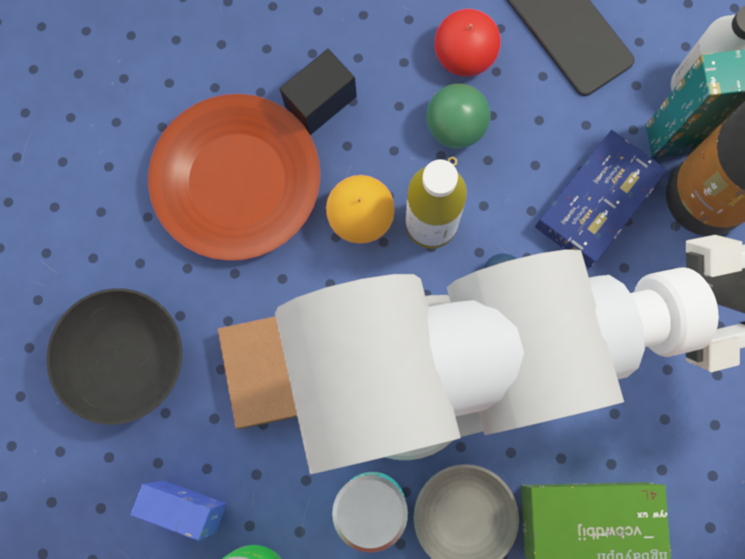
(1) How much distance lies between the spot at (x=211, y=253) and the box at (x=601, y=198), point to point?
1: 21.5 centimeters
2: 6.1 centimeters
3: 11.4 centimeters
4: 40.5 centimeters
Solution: 4
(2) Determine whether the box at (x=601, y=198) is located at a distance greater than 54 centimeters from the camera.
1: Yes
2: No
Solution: 1
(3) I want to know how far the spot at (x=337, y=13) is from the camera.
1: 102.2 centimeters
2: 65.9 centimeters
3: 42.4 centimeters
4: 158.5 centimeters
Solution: 1
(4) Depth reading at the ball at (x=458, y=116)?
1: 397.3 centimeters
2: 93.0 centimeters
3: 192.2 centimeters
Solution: 2
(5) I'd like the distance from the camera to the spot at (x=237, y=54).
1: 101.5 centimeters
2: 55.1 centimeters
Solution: 1
